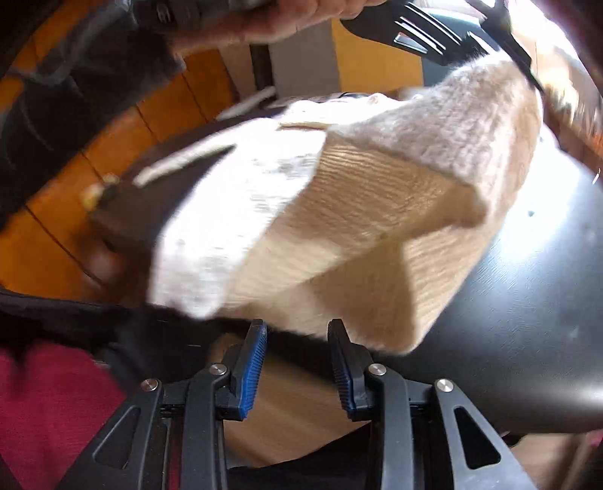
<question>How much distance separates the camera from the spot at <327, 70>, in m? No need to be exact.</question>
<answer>0.76m</answer>
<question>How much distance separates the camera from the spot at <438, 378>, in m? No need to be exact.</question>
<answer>0.12m</answer>
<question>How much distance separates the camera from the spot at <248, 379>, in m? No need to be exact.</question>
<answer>0.07m</answer>
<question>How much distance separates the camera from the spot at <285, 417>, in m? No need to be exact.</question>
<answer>0.13m</answer>
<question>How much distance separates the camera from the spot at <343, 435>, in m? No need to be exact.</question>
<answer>0.11m</answer>
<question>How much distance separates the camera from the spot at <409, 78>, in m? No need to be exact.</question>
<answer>0.62m</answer>
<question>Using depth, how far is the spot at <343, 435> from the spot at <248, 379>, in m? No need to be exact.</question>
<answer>0.09m</answer>
